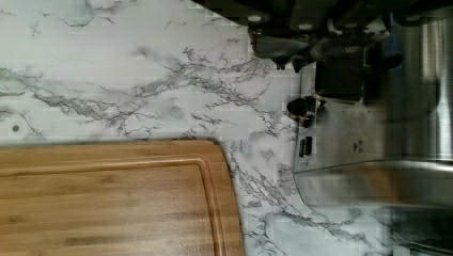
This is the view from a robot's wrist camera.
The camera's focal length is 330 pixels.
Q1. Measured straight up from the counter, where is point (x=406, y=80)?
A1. Its height is 6.6 in.

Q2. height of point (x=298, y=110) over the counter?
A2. It's 2.4 in up.

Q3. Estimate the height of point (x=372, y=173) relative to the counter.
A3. Its height is 5.9 in.

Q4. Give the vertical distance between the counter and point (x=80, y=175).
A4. It's 0.7 in up.

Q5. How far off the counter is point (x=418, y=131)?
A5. It's 6.7 in up.

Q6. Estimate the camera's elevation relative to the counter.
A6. The camera is at 12.8 in.

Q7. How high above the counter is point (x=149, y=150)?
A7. It's 0.7 in up.

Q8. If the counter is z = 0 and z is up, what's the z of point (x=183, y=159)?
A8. Its height is 0.7 in.

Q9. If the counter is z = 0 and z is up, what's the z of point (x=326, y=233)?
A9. Its height is 0.0 in.

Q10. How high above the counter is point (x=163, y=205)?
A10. Its height is 0.7 in.

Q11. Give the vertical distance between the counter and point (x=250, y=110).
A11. It's 0.0 in up.

